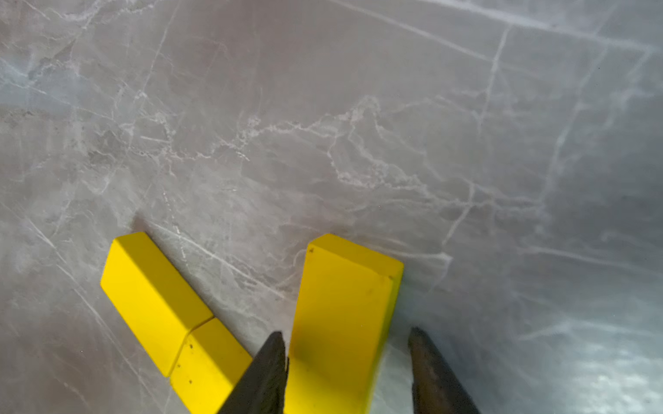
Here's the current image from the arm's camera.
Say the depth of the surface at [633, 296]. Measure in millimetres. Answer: That's 73 mm.
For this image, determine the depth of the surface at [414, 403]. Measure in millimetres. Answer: Its depth is about 93 mm.
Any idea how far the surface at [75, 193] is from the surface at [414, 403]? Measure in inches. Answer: I get 8.8 in.
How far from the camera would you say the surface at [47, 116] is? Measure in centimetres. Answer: It's about 20.2 cm away.
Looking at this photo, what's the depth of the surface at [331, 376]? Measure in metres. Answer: That's 0.102 m.
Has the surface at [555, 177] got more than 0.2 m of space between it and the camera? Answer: No
